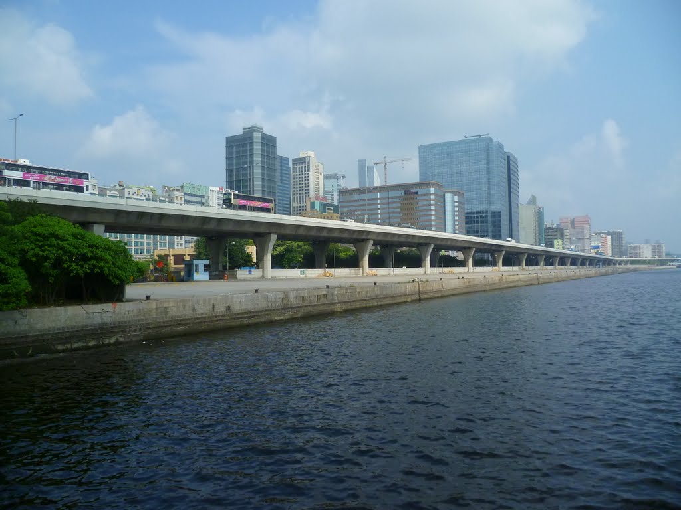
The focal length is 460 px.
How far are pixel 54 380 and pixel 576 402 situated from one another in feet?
60.4

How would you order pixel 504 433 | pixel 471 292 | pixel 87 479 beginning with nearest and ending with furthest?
pixel 87 479 → pixel 504 433 → pixel 471 292

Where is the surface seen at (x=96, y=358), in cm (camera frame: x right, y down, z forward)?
(-1158, 490, 2197)

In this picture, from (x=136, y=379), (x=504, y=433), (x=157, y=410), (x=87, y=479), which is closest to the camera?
(x=87, y=479)

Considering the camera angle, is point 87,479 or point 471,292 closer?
point 87,479

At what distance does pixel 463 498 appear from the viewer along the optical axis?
846 centimetres

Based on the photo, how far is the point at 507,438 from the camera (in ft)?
36.6

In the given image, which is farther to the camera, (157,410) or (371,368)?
(371,368)

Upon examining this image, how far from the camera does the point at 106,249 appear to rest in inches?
1022

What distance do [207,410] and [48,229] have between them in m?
16.0

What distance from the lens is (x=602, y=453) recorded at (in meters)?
10.3

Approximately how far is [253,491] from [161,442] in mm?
3687

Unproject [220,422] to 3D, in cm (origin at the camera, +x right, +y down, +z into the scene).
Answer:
(-329, 458, 1270)

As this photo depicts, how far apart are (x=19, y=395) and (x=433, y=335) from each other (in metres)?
20.0

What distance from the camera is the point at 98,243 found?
2542 centimetres

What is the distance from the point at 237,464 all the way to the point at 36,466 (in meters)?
4.45

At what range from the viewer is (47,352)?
2219 cm

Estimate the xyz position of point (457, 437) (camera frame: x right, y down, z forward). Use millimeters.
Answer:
(2839, 4440, 11281)

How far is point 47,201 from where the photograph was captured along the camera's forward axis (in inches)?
1709

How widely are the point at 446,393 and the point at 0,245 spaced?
2132 centimetres

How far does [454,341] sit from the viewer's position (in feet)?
81.4

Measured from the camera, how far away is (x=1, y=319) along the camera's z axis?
2114cm

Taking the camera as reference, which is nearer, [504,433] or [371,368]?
[504,433]
